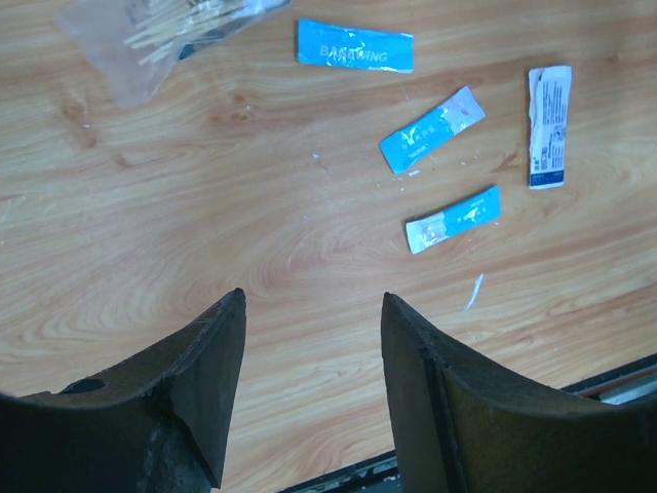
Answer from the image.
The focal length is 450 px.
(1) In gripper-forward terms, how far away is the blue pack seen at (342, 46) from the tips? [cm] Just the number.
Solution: 18.8
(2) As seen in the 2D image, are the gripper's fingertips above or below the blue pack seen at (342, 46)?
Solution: below
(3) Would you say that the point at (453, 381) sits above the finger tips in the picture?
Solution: no
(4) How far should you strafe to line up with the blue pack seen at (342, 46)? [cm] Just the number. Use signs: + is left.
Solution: -1.7
